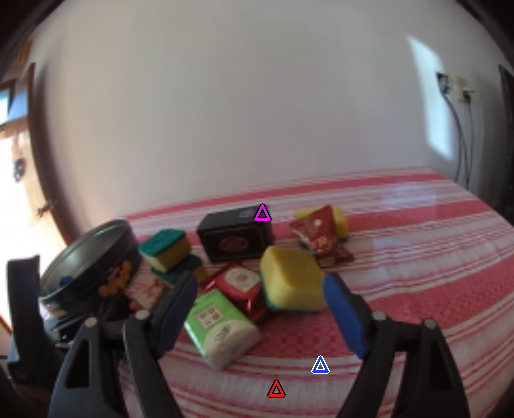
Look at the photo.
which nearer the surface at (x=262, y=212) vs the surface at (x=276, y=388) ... The surface at (x=276, y=388).
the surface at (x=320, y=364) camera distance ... 10.9 cm.
